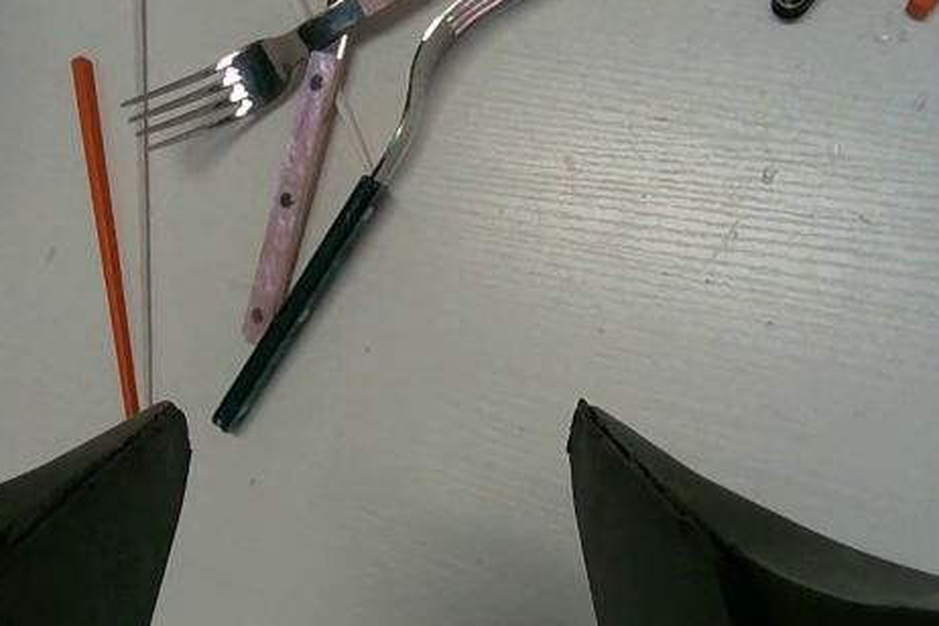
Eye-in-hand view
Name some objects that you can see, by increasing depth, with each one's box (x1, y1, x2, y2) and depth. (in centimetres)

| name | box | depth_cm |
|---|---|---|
| black cutlery handle | [213, 175, 388, 433] | 29.0 |
| orange stick | [71, 57, 138, 419] | 35.3 |

